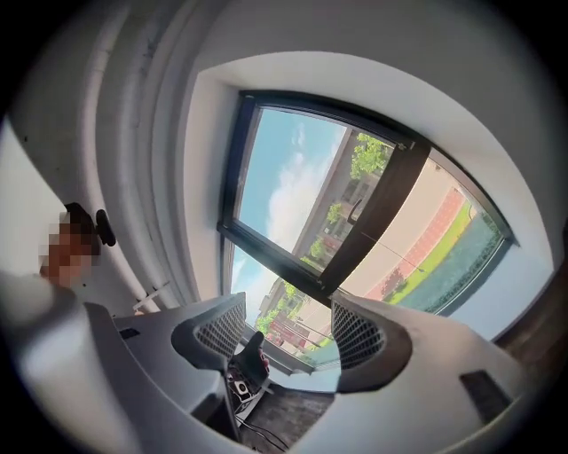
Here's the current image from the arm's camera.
Say the depth of point (342, 167).

21.1 inches.

Say how far point (200, 127) is from point (388, 207).

32.3 inches.

Work out which of point (312, 220) and point (254, 285) is closer to the camera.

Point (312, 220).

From the camera's point of view, is point (388, 207) or point (173, 272) farther away?

Point (173, 272).

